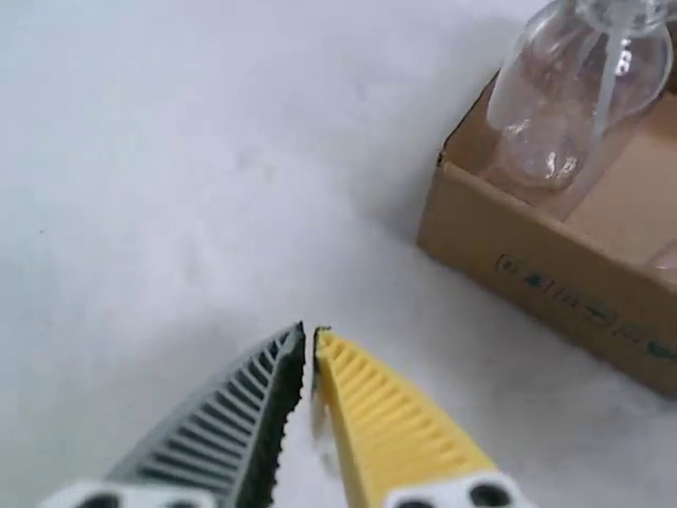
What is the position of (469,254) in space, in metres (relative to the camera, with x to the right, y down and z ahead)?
(0.049, -0.001, 0.182)

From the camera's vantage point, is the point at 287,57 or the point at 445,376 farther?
the point at 287,57

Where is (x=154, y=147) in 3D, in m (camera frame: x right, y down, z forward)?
(-0.088, -0.052, 0.228)

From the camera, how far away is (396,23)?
0.26m

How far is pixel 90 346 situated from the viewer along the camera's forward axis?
0.18 metres

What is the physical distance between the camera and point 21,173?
0.23m

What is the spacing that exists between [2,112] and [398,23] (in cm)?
21.1

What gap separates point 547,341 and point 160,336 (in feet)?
0.48

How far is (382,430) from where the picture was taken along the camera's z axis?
9.6 centimetres

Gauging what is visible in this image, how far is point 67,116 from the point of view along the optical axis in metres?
0.24

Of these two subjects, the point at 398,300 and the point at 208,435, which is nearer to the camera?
the point at 208,435

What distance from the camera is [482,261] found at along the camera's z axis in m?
0.18

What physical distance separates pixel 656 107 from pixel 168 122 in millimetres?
235

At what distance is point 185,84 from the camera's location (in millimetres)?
247

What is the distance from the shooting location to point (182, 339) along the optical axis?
0.18 m

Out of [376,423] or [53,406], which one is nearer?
[376,423]

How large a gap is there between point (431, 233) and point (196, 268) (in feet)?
0.32
